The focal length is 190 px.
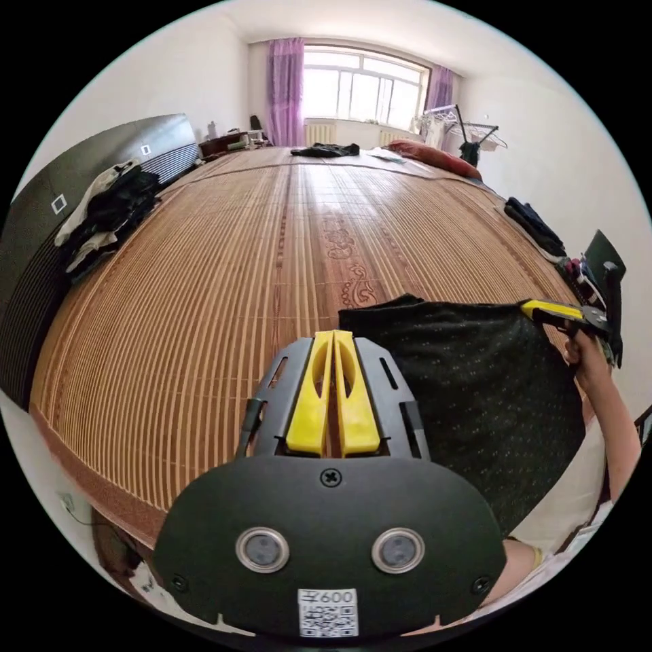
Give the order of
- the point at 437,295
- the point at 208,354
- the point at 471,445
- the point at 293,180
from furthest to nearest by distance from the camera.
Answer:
the point at 293,180
the point at 437,295
the point at 208,354
the point at 471,445

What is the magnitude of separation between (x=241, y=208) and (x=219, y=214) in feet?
0.210

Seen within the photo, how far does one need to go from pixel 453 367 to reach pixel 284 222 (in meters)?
0.436

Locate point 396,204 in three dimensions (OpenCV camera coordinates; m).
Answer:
(0.204, -0.396, 0.501)

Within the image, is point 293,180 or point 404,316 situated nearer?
point 404,316

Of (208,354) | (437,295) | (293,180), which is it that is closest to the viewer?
(208,354)

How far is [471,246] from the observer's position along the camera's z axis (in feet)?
1.374

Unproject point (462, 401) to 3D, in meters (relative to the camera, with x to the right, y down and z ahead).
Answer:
(0.152, 0.082, 0.182)

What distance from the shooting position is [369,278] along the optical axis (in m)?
0.305

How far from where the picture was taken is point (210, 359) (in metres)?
0.215

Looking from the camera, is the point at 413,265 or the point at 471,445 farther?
the point at 413,265

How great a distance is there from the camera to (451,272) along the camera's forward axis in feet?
1.112

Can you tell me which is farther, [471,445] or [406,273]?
[406,273]

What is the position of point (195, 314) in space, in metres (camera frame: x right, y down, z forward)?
(-0.207, -0.025, 0.248)

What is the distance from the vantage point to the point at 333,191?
513 millimetres

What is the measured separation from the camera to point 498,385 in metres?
0.195

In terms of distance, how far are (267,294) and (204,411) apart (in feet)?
0.598

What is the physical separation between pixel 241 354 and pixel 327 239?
0.275 metres

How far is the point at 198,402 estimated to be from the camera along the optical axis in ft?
0.605

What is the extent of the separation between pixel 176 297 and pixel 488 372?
19.68 inches

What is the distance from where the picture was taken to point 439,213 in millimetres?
513

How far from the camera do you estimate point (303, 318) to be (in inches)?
10.10

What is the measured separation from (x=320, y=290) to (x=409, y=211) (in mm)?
435
